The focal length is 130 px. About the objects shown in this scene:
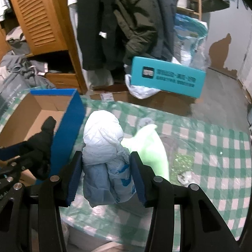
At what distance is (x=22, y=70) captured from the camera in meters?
0.67

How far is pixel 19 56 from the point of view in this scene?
598 mm

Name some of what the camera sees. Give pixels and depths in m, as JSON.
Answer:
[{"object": "light green cloth", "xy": [150, 146], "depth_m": 0.300}]

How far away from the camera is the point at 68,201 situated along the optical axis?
60mm

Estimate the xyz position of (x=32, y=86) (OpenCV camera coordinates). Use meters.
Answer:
(-0.710, -0.313, 0.748)

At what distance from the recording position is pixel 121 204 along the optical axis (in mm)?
269

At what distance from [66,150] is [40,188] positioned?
287 millimetres

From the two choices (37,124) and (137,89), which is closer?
(37,124)

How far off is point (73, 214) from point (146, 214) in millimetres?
178

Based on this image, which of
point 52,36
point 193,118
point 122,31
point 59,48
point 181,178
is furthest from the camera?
point 193,118

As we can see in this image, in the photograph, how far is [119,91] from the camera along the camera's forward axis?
0.80m

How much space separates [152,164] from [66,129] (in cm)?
23.2

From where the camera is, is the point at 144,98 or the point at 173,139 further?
the point at 144,98

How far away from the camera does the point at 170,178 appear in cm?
30.0

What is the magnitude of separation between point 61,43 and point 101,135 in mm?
813

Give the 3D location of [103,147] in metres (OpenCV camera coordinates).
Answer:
(-0.018, 0.018, 0.103)

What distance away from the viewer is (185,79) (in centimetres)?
49.8

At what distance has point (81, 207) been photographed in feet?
0.83
